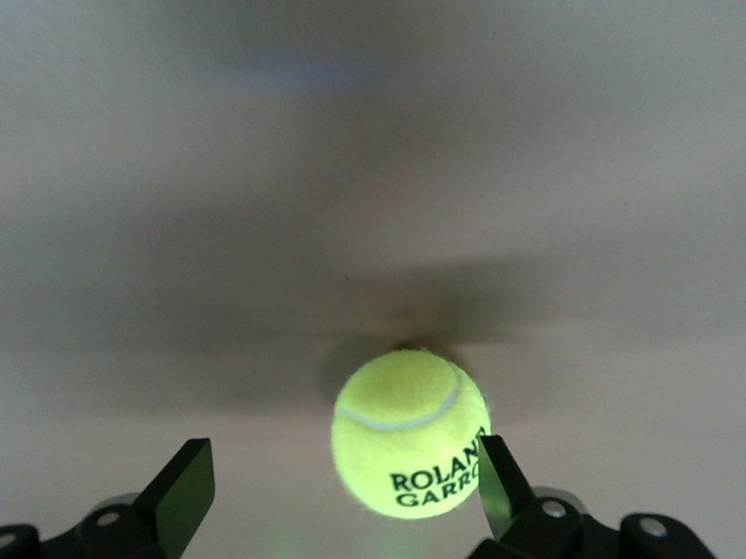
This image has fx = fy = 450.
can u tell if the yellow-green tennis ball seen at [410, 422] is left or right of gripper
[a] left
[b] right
[b]
